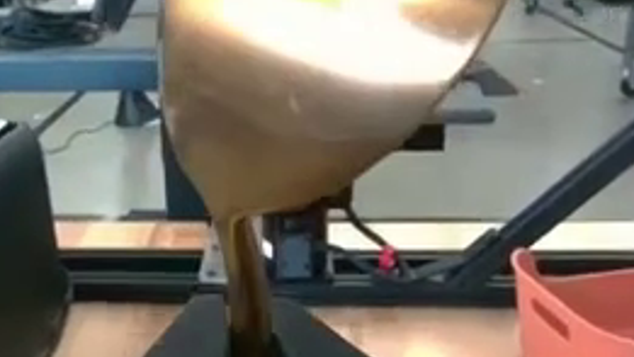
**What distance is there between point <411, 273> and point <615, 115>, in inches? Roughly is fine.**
145 inches

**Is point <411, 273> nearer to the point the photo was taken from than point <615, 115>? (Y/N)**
Y

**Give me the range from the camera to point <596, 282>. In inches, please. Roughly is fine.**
25 inches

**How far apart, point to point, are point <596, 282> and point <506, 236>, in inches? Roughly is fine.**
3 inches

